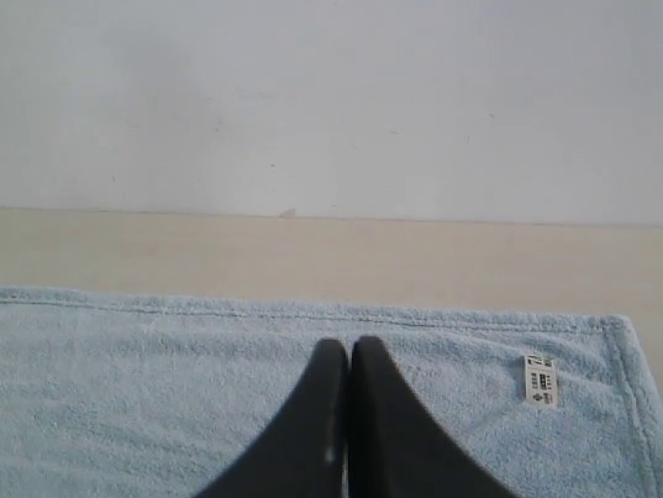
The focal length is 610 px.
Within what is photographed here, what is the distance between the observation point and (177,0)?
623 mm

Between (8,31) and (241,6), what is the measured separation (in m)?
0.273

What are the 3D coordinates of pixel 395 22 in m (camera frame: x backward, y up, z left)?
(-0.583, 0.220, -0.062)

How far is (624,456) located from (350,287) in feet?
0.857

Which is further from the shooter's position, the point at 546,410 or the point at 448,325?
the point at 448,325

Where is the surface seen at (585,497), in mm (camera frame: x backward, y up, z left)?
(-336, -135, -139)

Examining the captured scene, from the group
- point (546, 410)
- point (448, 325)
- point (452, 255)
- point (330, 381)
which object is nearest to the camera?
point (330, 381)

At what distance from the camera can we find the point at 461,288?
540 millimetres

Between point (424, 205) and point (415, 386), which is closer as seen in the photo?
point (415, 386)

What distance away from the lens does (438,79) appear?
600mm

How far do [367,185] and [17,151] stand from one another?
0.429 metres

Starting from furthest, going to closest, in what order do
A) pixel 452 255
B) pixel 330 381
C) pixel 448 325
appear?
pixel 452 255, pixel 448 325, pixel 330 381

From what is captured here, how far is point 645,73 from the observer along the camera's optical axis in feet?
1.823

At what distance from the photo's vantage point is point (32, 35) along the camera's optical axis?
67.5 centimetres

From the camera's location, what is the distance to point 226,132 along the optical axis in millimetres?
681

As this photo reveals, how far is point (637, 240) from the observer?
23.80 inches

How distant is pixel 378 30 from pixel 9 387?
1.445 feet

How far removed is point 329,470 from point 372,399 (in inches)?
0.77

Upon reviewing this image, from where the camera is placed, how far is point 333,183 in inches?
26.83

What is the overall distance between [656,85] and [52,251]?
62.6cm

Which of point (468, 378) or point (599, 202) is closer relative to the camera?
point (468, 378)

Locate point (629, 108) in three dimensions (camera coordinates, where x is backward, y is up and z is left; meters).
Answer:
(-0.573, 0.135, -0.286)

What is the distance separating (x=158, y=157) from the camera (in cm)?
71.5
